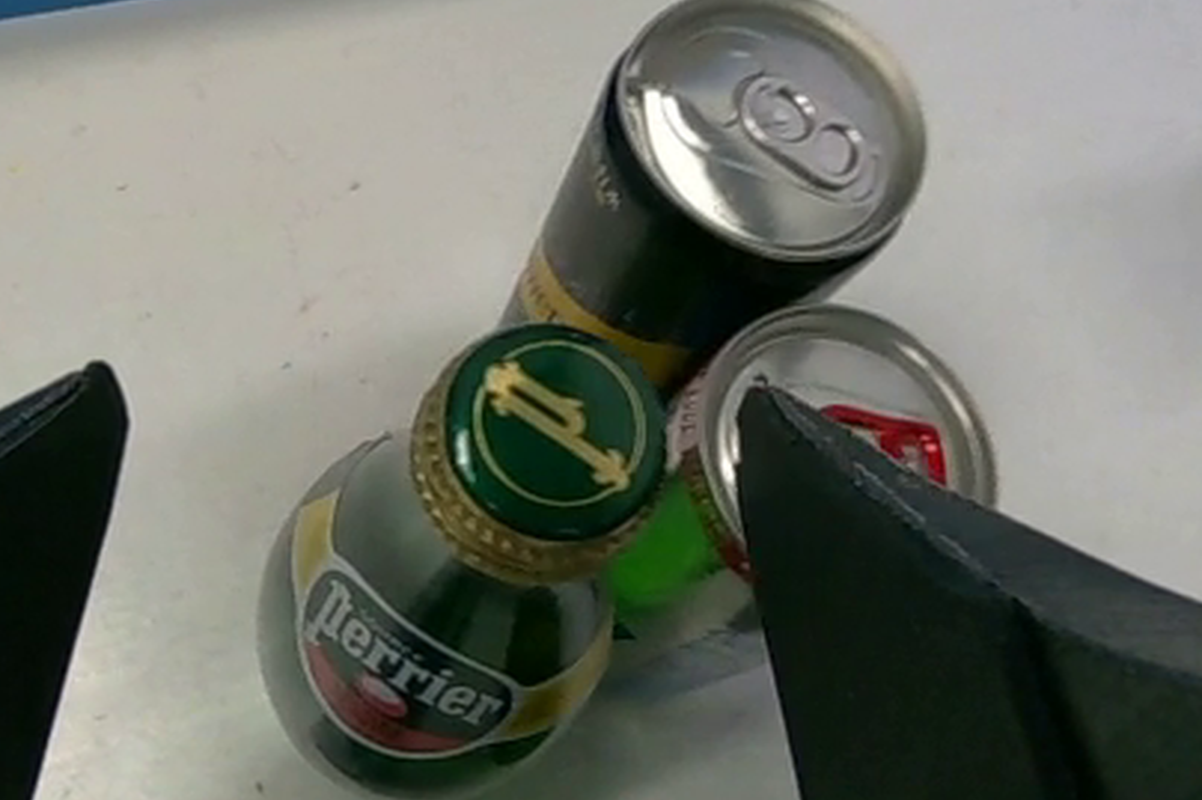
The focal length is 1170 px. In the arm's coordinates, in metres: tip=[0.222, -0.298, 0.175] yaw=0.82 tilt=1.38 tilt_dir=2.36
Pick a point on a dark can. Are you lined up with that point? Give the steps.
Dark can: at (751, 159)
Spot straight below the gripper: (425, 407)
Gap right in the image: about 0.054 m
Gap up in the image: about 0.053 m
Image right, in the arm's axes = (cos(yaw), sin(yaw)) = (cos(0.82), sin(0.82)) = (0.682, 0.731)
Image up, in the arm's axes = (-sin(yaw), cos(yaw)) = (-0.731, 0.682)
Move = gap right * image right + gap up * image up = 0.054 * (0.682, 0.731) + 0.053 * (-0.731, 0.682) = (-0.002, 0.076) m
Target = tip + move = (0.222, -0.298) + (-0.002, 0.076) = (0.220, -0.222) m
Distance to move = sqrt((-0.002)^2 + 0.076^2) = 0.076 m
Lined up (within 0.02 m)? 0.076 >= 0.02, so no
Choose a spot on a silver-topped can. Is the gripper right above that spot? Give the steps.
Silver-topped can: at (849, 364)
Spot straight below the gripper: (425, 407)
Gap right in the image: about 0.074 m
Gap up in the image: about 0.024 m
Image right, in the arm's axes = (cos(yaw), sin(yaw)) = (cos(0.82), sin(0.82)) = (0.682, 0.731)
Image up, in the arm's axes = (-sin(yaw), cos(yaw)) = (-0.731, 0.682)
Move = gap right * image right + gap up * image up = 0.074 * (0.682, 0.731) + 0.024 * (-0.731, 0.682) = (0.033, 0.070) m
Target = tip + move = (0.222, -0.298) + (0.033, 0.070) = (0.255, -0.228) m
Distance to move = sqrt(0.033^2 + 0.070^2) = 0.077 m
Lined up (within 0.02 m)? 0.077 >= 0.02, so no
